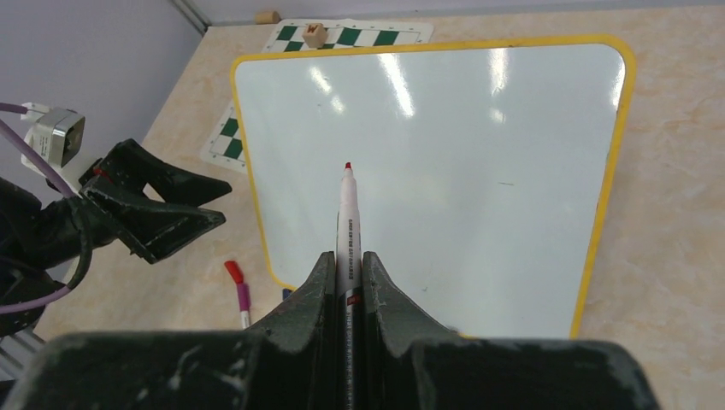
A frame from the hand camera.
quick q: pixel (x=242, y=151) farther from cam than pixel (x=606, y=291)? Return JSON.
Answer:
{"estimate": true}
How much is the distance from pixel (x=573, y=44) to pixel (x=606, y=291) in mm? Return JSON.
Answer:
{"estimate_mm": 253}
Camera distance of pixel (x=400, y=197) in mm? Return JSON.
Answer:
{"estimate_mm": 350}
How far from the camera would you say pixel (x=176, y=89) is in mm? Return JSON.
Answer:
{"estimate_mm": 785}
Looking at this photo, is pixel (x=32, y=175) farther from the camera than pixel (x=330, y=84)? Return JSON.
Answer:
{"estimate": true}
